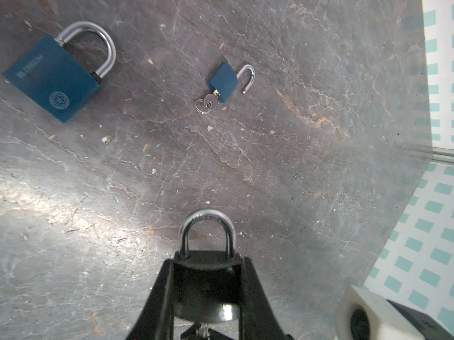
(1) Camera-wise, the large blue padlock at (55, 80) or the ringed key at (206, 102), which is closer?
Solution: the large blue padlock
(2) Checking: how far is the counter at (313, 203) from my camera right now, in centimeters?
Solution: about 31.8 cm
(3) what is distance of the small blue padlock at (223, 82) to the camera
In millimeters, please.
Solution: about 181 mm
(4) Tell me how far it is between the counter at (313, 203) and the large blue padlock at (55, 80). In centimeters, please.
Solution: about 35.5 cm
